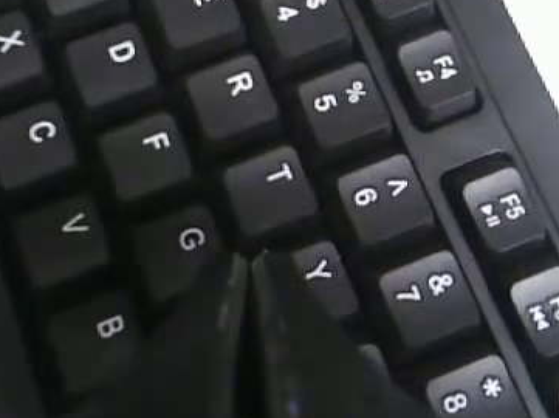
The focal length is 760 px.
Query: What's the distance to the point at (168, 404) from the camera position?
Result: 7.4 centimeters
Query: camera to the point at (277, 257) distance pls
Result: 11.5 centimeters
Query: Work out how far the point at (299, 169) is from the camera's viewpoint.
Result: 14.0 centimeters
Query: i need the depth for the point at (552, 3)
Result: 16.8 centimeters
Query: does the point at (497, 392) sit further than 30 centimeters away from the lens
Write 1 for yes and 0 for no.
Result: 0
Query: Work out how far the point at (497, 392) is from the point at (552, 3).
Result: 8.5 centimeters
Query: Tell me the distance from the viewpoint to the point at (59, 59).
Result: 14.1 centimeters
